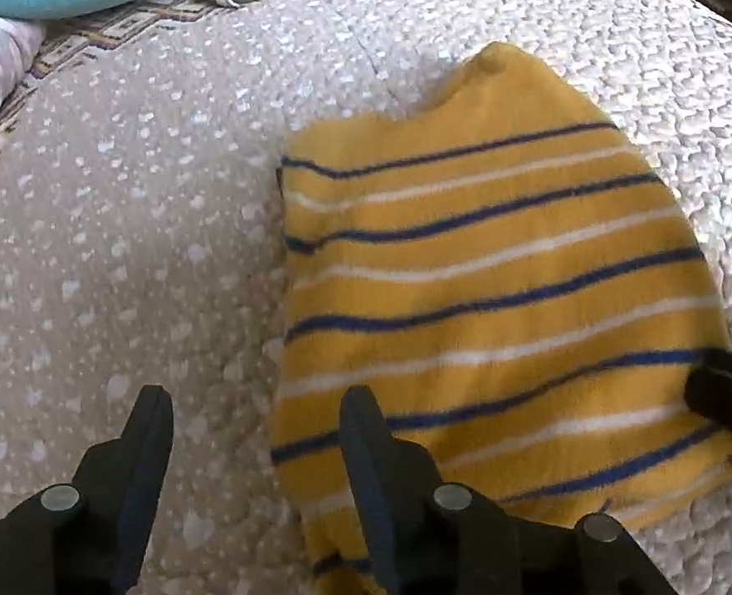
[request] Does the spot at (572, 361) lie beyond 13 centimetres of the camera? Yes or no?
[reply] Yes.
[request] Which is farther from the spot the photo was taken from, the spot at (18, 238) or the spot at (587, 410)?
[reply] The spot at (18, 238).
[request] what is distance of the spot at (138, 224) to the camera
In cm, please.
[reply] Approx. 34 centimetres.
[request] What's the distance from my viewpoint to the spot at (428, 86)? In cm, please.
[reply] Approx. 41 centimetres.
[request] Is the separation between the spot at (207, 262) and the camera under 60 centimetres? Yes or no?
[reply] Yes.
[request] So how far away from us is the spot at (366, 428) in this picture? In cm, please.
[reply] Approx. 10 centimetres.
[request] Using depth, how far is the spot at (138, 224) from the spot at (18, 238)? In cm, please.
[reply] Approx. 12 centimetres.
